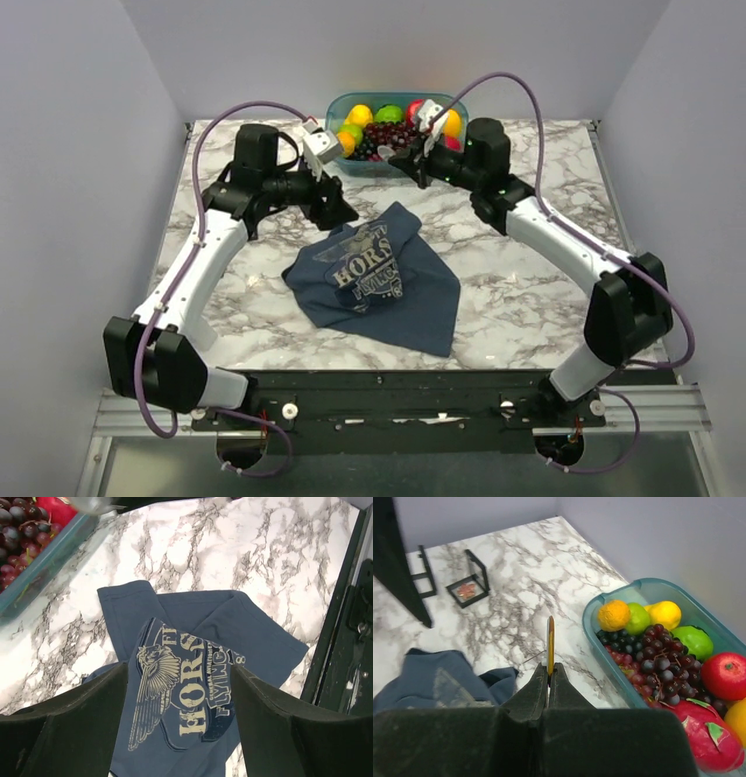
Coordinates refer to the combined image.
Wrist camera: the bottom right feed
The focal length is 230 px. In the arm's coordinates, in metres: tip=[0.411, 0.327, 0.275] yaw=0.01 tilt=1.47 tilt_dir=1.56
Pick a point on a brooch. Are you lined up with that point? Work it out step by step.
Brooch: pixel (550, 639)
Where the gripper would land if lowered straight down: (551, 668)
Gap right in the picture ~ -0.004 m
Gap up in the picture ~ 0.008 m
Picture right, in the arm's axes = (cos(yaw), sin(yaw)) = (cos(0.01), sin(0.01)) = (1.000, 0.010)
Picture up, in the arm's axes = (-sin(yaw), cos(yaw)) = (-0.010, 1.000)
Move = gap right * picture right + gap up * picture up = -0.004 * (1.000, 0.010) + 0.008 * (-0.010, 1.000) = (-0.004, 0.008) m
New position = tip + move = (0.411, 0.327) + (-0.004, 0.008) = (0.407, 0.335) m
Distance to move = sqrt((-0.004)**2 + 0.008**2) = 0.009 m
Lined up (within 0.02 m)? 0.009 < 0.02, so yes
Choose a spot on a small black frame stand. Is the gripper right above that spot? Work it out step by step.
Small black frame stand: pixel (470, 584)
Where the gripper would land if lowered straight down: (551, 668)
Gap right in the picture ~ -0.162 m
Gap up in the picture ~ 0.319 m
Picture right, in the arm's axes = (cos(yaw), sin(yaw)) = (cos(0.01), sin(0.01)) = (1.000, 0.010)
Picture up, in the arm's axes = (-sin(yaw), cos(yaw)) = (-0.010, 1.000)
Move = gap right * picture right + gap up * picture up = -0.162 * (1.000, 0.010) + 0.319 * (-0.010, 1.000) = (-0.165, 0.317) m
New position = tip + move = (0.411, 0.327) + (-0.165, 0.317) = (0.246, 0.644) m
Distance to move = sqrt((-0.165)**2 + 0.317**2) = 0.357 m
Lined up (within 0.02 m)? 0.357 >= 0.02, so no
